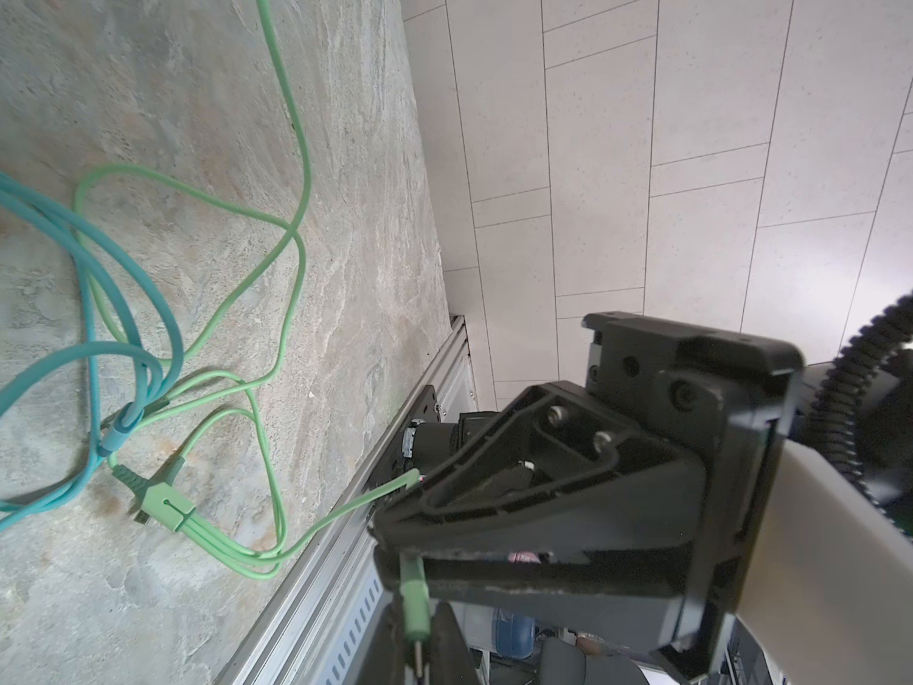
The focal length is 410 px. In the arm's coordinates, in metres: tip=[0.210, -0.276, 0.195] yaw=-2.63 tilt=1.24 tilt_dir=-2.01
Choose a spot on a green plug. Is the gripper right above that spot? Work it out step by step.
Green plug: at (415, 594)
Where the gripper would land: (9, 538)
Offset right in the image ≈ -0.006 m (measured parallel to the ground, though from here the point appears right of the landing spot)
Offset up in the image ≈ 0.007 m (measured parallel to the ground, though from here the point appears below the landing spot)
Image right, in the arm's axes = (cos(yaw), sin(yaw)) = (cos(-2.63), sin(-2.63)) = (-0.872, -0.490)
Image up, in the arm's axes = (-sin(yaw), cos(yaw)) = (0.490, -0.872)
Move = offset right × image right + offset up × image up = -0.006 × (-0.872, -0.490) + 0.007 × (0.490, -0.872) = (0.009, -0.003) m
Goal = tip + move = (0.210, -0.276) + (0.009, -0.003) = (0.219, -0.279) m
Distance to move = √(0.009² + (-0.003)²) = 0.009 m
Lined up (within 0.02 m)? 0.009 < 0.02, so yes
